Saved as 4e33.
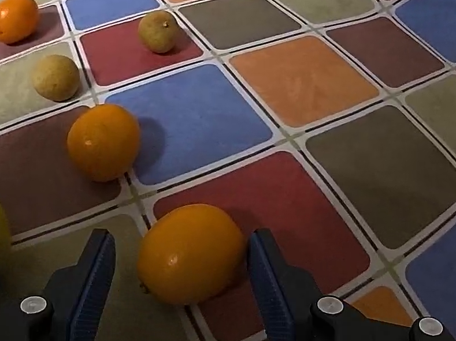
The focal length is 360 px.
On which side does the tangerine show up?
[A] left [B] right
[A]
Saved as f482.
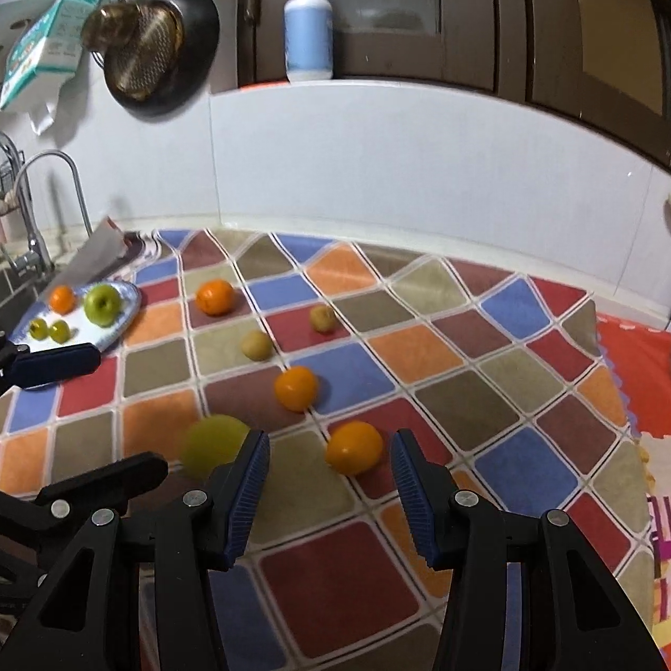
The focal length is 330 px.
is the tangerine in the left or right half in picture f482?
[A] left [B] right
[A]
